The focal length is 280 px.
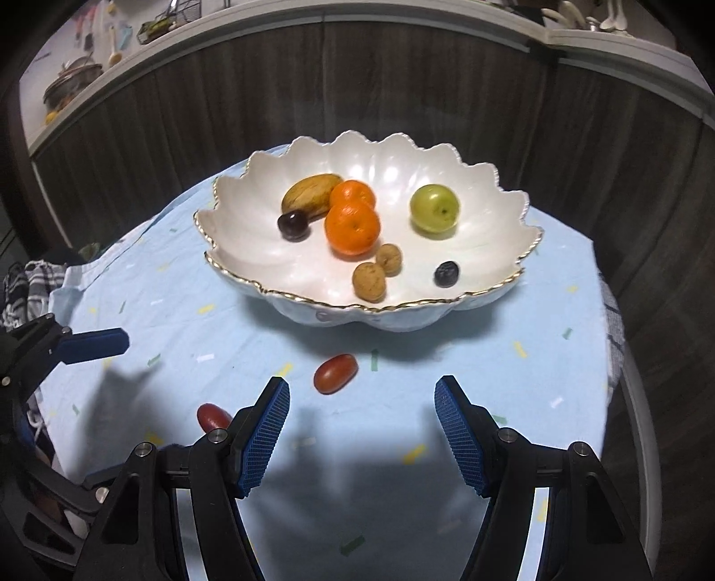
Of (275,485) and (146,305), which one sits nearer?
(275,485)

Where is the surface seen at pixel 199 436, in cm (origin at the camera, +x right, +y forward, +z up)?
(-10.3, 13.9, -8.2)

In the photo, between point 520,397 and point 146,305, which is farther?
point 146,305

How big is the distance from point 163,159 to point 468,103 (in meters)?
0.719

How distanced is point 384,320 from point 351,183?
163mm

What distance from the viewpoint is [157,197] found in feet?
1.878

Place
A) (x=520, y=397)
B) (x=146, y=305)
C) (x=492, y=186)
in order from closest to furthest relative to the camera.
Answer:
(x=520, y=397) < (x=146, y=305) < (x=492, y=186)

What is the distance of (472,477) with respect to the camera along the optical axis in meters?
0.069

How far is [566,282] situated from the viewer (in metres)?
0.226

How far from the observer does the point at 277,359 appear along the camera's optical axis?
17.9cm

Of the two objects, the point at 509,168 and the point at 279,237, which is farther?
the point at 509,168

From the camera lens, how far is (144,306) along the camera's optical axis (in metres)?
0.204

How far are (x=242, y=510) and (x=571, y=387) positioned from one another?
0.235 m

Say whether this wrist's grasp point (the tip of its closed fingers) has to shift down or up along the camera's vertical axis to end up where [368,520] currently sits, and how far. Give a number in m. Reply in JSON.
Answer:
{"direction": "down", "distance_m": 0.076}

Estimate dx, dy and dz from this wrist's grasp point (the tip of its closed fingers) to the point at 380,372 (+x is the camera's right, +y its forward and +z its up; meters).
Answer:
(0.011, 0.045, -0.005)

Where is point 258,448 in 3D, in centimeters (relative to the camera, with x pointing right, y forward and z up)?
(-3.4, 7.8, -4.6)

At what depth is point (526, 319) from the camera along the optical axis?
200mm

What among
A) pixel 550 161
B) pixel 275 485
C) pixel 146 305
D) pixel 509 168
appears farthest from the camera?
pixel 509 168

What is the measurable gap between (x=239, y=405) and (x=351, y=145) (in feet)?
1.011

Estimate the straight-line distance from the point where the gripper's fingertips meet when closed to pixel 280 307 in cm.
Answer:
5.7

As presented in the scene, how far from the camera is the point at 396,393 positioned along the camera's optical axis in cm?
16.5

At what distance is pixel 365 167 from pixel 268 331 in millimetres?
234

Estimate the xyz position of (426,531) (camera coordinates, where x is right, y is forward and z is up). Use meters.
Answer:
(0.035, 0.108, -0.120)

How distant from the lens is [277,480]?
12.8 cm

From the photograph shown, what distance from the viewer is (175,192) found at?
0.569 meters

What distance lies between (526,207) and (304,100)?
0.466 meters

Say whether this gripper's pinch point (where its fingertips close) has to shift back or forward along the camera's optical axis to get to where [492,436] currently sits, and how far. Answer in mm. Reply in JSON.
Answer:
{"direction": "back", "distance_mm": 56}
